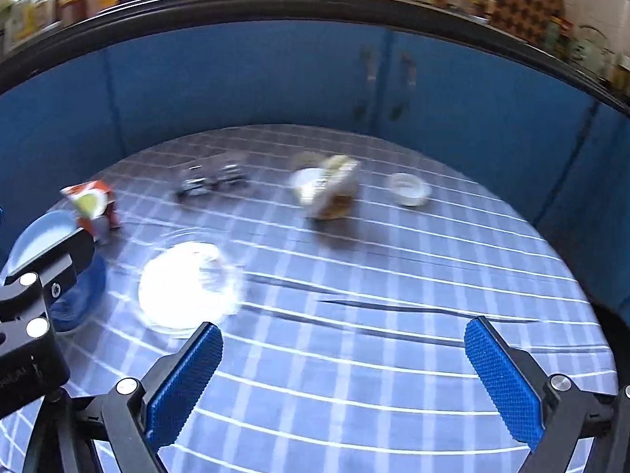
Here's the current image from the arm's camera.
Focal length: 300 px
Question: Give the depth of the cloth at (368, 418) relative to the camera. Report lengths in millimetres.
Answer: 146 millimetres

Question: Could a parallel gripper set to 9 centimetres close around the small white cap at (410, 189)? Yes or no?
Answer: yes

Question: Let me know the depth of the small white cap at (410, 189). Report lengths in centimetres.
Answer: 29.2 centimetres

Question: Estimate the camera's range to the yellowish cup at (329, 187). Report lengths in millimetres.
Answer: 223 millimetres

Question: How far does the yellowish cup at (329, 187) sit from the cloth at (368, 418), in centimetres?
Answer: 15.9 centimetres

